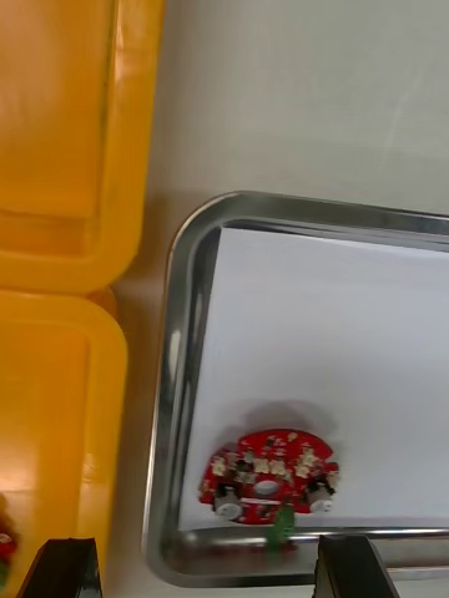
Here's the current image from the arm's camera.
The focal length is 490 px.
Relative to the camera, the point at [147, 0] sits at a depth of 0.174 m.
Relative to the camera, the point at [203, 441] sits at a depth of 0.311 m.
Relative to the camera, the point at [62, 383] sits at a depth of 0.283 m.
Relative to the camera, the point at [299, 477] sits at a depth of 0.321 m.
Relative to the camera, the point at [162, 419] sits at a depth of 0.278 m.
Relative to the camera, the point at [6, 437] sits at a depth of 0.286 m.
